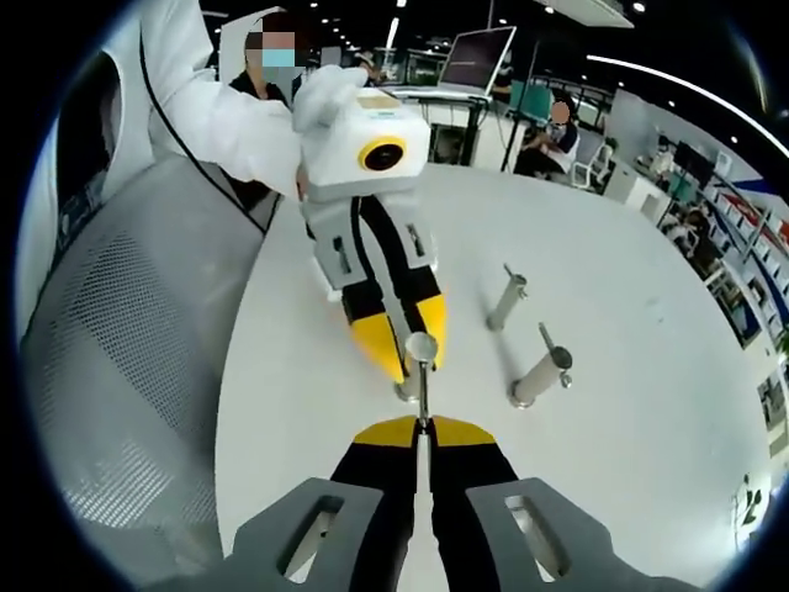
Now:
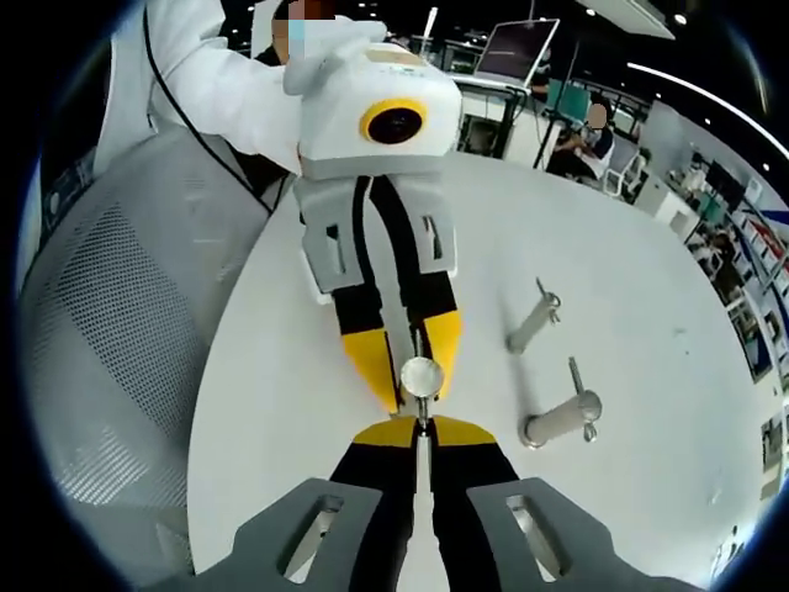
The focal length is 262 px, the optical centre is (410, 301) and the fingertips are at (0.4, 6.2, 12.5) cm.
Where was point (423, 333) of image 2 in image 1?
[416, 315]
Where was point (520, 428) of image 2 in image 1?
[508, 393]
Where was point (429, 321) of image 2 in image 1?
[420, 304]
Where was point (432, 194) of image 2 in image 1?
[412, 205]
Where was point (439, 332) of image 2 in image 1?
[429, 311]
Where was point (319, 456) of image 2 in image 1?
[335, 437]
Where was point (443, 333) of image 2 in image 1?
[432, 312]
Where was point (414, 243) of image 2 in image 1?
[402, 246]
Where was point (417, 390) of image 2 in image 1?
[419, 356]
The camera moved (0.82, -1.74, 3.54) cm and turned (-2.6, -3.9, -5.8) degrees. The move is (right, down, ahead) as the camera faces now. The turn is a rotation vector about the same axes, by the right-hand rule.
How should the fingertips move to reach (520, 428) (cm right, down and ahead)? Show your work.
Same point in image 1: (508, 393)
Lens distortion: too large to triangulate
Depth by eye ≈ 17.0 cm
Right of the camera ≈ 8.4 cm
Down from the camera ≈ 9.7 cm
From the fingertips = (right, down, depth) − fingertips = (8.4, 9.7, 17.0) − (0.4, 6.2, 12.5) = (8.0, 3.5, 4.5) cm
Would the fingertips close on that exact spot? no
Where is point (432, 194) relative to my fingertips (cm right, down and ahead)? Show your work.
Same point in image 1: (412, 205)
Lens distortion: small
With the camera's turn undone = (412, 205) rotated by (2.6, 3.9, 5.8) degrees = (441, 192)
Disparity in x = 441 − 432 = 9 px, too small to triangulate
Depth by eye ≈ 13.9 cm
Right of the camera ≈ 1.2 cm
Down from the camera ≈ -6.1 cm
From the fingertips = (right, down, depth) − fingertips = (1.2, -6.1, 13.9) − (0.4, 6.2, 12.5) = (0.8, -12.3, 1.4) cm
Would the fingertips close on that exact spot? no
